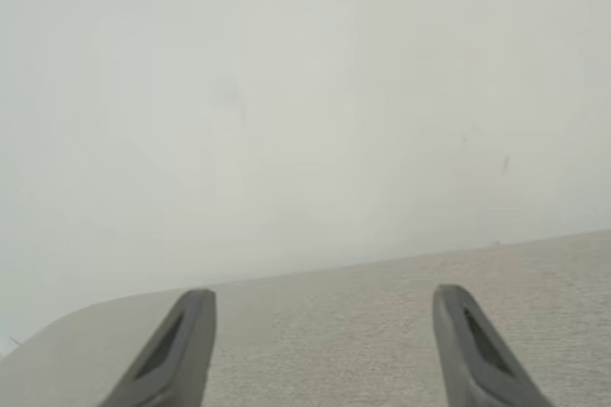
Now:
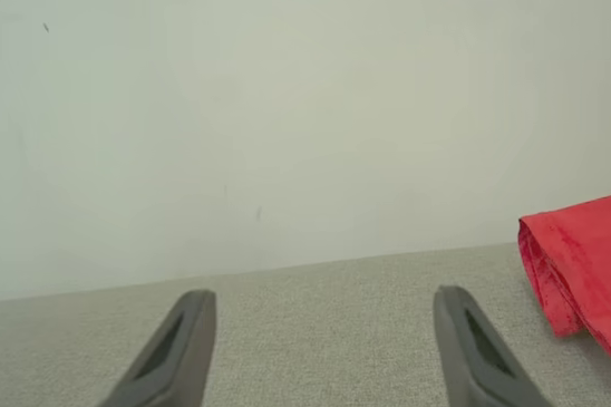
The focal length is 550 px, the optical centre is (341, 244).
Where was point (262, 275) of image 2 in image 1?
[541, 256]
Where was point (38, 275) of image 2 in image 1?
[269, 245]
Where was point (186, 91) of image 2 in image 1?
[416, 28]
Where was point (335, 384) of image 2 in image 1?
out of view
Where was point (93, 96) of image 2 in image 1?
[311, 50]
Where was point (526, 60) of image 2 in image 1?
out of view
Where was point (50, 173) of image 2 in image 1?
[273, 140]
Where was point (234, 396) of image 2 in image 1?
out of view
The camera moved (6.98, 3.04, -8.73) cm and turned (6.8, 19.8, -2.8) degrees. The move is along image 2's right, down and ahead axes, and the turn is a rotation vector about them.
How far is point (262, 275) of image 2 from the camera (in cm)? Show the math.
Match in image 1: (541, 256)
Lens distortion: small
Corrected for the turn = (541, 256) rotated by (-6.8, -19.8, 2.8) degrees = (341, 324)
Parallax in x = 341 − 262 = 79 px
Pixels from centre = 341 − 341 = 0 px
Depth = (focal length × move right − pixels from centre × move ahead) ÷ parallax = (550 × 6.98 − 0 × (-8.73)) ÷ 79 = (3839 − 0) ÷ 79 = 3839 ÷ 79 = 48.6 cm
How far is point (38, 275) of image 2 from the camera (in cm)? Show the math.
Match in image 1: (269, 245)
Lens distortion: small
Corrected for the turn = (269, 245) rotated by (-6.8, -19.8, 2.8) degrees = (54, 306)
Parallax in y = 306 − 275 = 31 px
Pixels from centre = 306 − 244 = 62 px
Depth = (focal length × move down − pixels from centre × move ahead) ÷ parallax = (550 × 3.04 − 62 × (-8.73)) ÷ 31 = (1672 − (-541.26)) ÷ 31 = 2213.26 ÷ 31 = 71.4 cm
